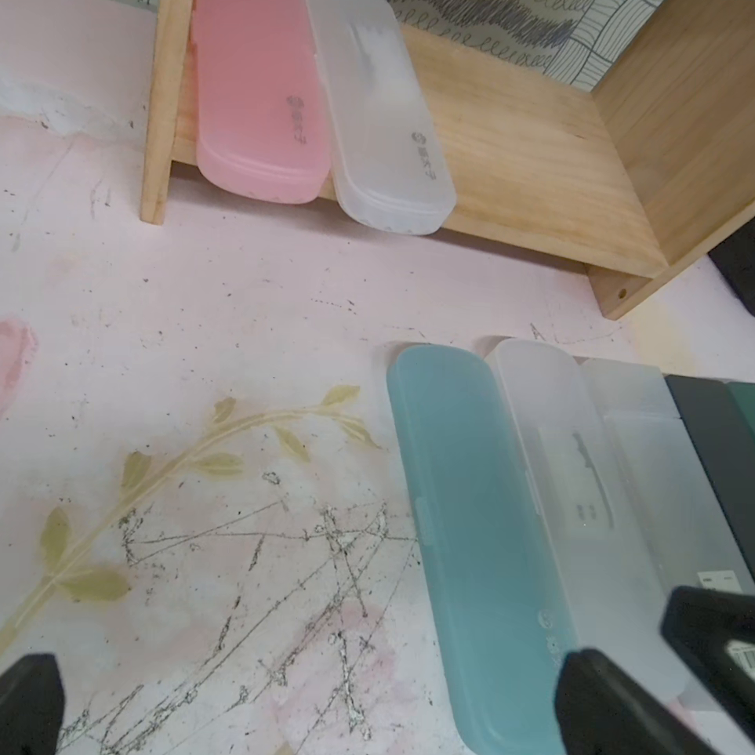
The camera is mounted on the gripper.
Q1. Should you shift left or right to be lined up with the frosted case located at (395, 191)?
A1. Right, that's it.

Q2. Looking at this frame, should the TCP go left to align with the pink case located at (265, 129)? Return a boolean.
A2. true

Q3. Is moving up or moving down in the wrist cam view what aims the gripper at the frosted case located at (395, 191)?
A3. Should be up.

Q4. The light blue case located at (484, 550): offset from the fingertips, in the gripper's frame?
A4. It's 9.8 cm right, 12.4 cm down and 16.2 cm forward in the gripper's frame.

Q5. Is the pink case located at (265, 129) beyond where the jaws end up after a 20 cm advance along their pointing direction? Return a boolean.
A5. true

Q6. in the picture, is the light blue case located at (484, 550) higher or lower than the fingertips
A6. The light blue case located at (484, 550) is higher in the picture.

